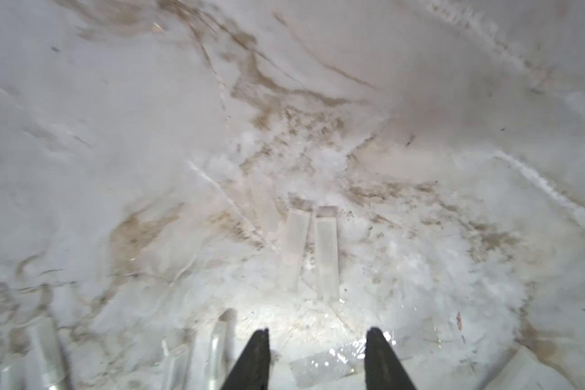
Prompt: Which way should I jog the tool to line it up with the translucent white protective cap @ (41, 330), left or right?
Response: left

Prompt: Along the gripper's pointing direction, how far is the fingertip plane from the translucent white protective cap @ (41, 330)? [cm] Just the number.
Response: 7.5

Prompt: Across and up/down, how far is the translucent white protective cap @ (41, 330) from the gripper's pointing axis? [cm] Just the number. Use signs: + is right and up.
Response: -18.9, -9.2

